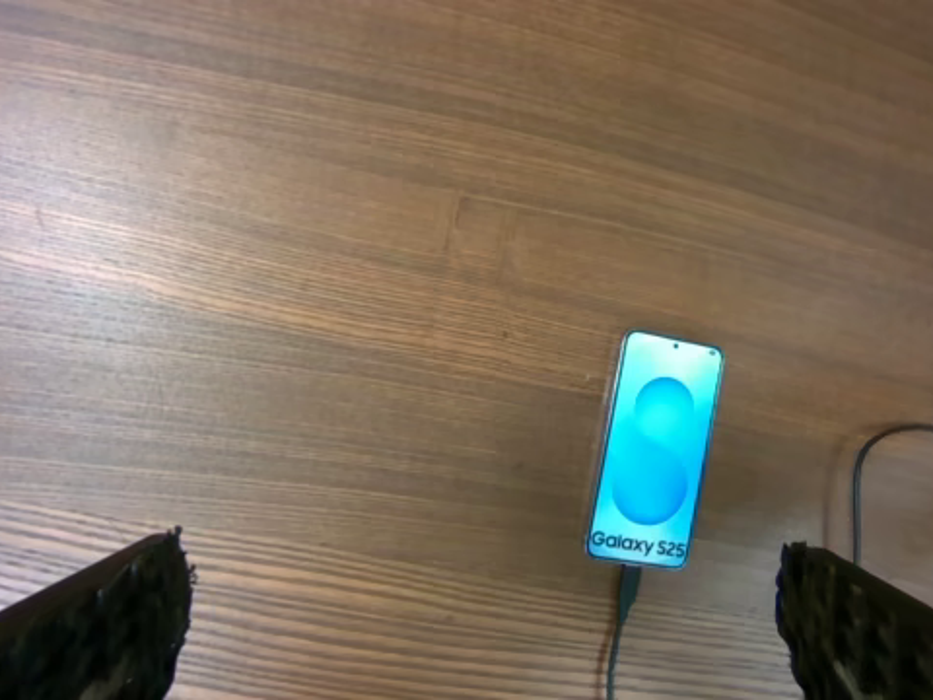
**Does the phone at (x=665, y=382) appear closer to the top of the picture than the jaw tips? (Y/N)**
Y.

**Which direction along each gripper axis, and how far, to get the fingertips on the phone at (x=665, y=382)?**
0.108 metres to the right, then 0.122 metres down, then 0.282 metres forward.

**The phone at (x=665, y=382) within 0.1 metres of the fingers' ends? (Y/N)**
N.

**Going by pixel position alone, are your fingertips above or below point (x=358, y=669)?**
Above.

